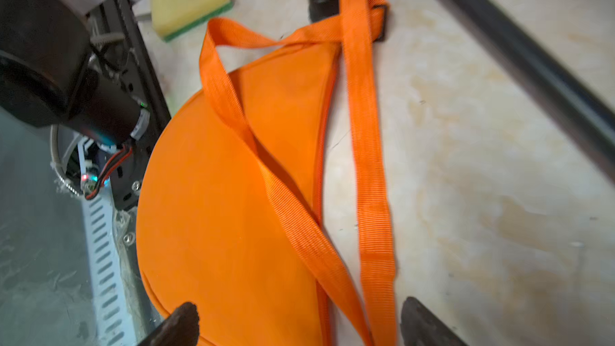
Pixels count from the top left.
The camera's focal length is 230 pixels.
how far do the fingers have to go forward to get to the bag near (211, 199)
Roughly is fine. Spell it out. eleven centimetres
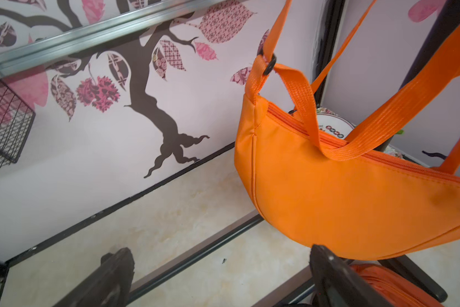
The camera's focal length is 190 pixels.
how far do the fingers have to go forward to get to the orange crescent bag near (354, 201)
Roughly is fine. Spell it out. fourteen centimetres
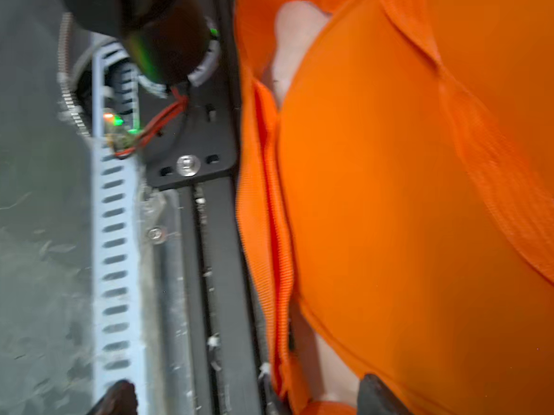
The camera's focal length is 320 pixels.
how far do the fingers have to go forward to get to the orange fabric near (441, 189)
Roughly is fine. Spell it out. ten centimetres
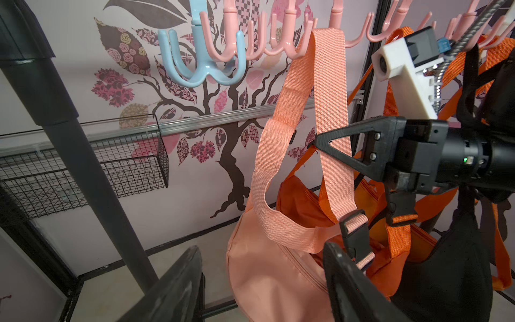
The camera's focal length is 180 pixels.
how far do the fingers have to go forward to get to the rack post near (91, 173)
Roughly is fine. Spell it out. eight centimetres
